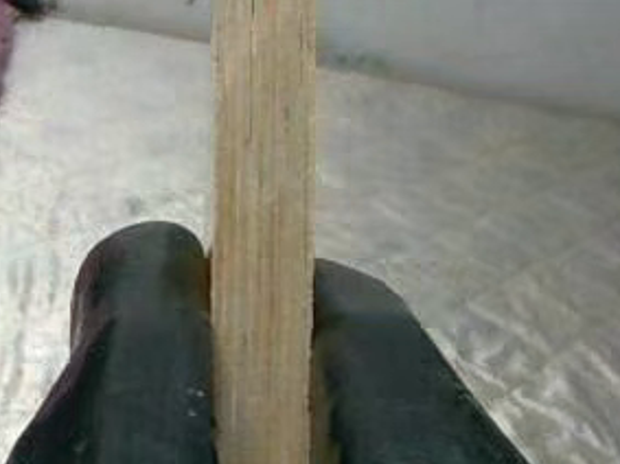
Prompt: Calculate the distance from the surface at (x=498, y=213) to the surface at (x=592, y=217). Measure in cm. Return JSON.
Response: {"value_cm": 13.9}

Prompt: Kindly provide the distance between the surface at (x=266, y=307) and the surface at (x=12, y=322). Measure in cm. Return JSON.
Response: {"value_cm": 63.6}

Prompt: Find the distance between the surface at (x=498, y=213) and the camera. Measure in cm. Return JSON.
Response: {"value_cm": 108.4}

Prompt: At what distance from the camera does the surface at (x=592, y=217) appear? Measure in cm. Return JSON.
Response: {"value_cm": 114.7}

Prompt: Depth reading at the surface at (x=12, y=322)? Measure in cm. Return JSON.
Response: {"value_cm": 66.4}

Prompt: For the surface at (x=266, y=307) and the surface at (x=23, y=228), whose distance to the camera is larger? Return JSON.
Response: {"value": "surface at (x=23, y=228)"}

Prompt: Give me the depth of the surface at (x=200, y=451). Measure in cm. Return JSON.
Response: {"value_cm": 6.2}

